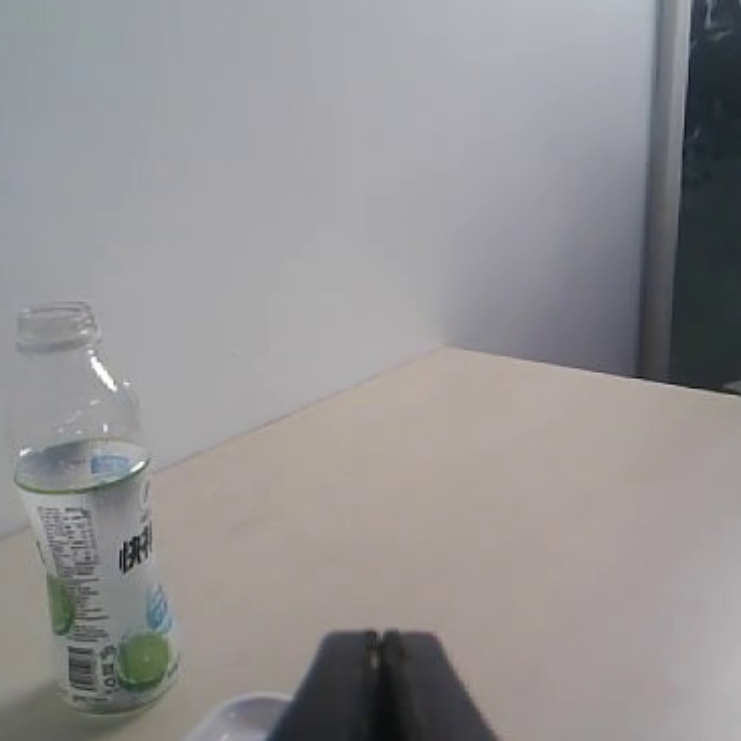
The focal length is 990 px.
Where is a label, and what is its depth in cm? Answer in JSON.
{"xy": [110, 612], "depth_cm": 53.3}
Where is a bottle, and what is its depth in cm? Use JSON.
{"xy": [73, 416], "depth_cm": 49.5}
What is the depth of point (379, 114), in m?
1.005
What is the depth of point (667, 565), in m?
0.681
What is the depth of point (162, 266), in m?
0.835
